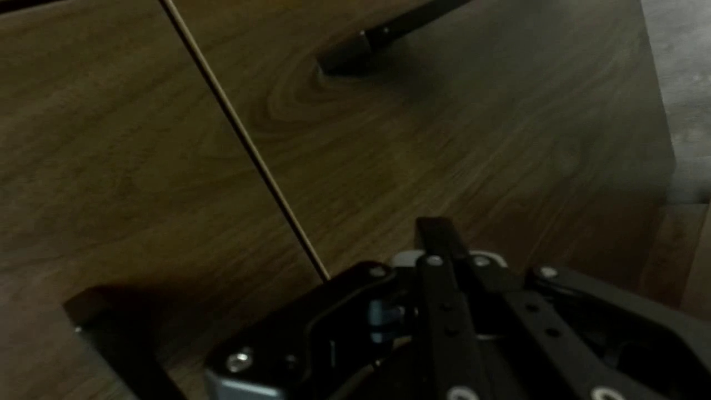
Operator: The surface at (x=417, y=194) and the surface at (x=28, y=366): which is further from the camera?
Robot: The surface at (x=417, y=194).
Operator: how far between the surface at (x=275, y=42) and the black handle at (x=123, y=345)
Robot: 5.1 inches.
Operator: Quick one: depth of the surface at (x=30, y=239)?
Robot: 5.0 inches.
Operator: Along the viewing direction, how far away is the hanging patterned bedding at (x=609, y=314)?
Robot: Can't see any hanging patterned bedding.
